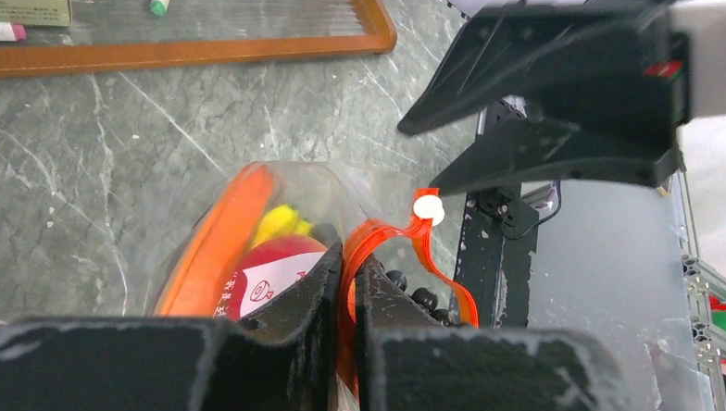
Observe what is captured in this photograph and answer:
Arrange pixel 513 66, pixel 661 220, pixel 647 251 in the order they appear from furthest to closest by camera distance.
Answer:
pixel 661 220, pixel 647 251, pixel 513 66

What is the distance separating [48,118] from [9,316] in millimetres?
150

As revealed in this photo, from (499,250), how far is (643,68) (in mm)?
358

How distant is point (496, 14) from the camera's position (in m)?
0.210

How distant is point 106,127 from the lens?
0.331 m

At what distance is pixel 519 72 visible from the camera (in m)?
0.189

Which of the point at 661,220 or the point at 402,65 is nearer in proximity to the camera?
the point at 402,65

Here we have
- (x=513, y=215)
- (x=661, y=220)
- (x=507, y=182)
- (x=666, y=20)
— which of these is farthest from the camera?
(x=661, y=220)

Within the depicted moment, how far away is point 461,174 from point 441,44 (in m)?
0.407

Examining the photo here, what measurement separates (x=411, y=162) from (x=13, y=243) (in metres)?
0.371

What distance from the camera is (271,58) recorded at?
41.1 centimetres

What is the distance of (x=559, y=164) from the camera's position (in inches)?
8.55

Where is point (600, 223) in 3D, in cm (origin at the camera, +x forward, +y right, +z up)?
(62.9, 37.9, -2.9)

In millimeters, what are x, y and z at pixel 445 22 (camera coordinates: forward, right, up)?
(612, 128, 282)

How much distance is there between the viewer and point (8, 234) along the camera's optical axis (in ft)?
0.913

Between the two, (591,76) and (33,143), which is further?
(33,143)

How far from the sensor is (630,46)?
160 millimetres

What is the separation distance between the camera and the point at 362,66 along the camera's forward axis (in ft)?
1.622

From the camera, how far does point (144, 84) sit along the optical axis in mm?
357

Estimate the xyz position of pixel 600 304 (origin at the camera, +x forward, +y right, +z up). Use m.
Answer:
(0.562, 0.339, -0.141)

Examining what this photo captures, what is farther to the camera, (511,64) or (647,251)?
(647,251)

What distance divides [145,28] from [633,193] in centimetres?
78.8
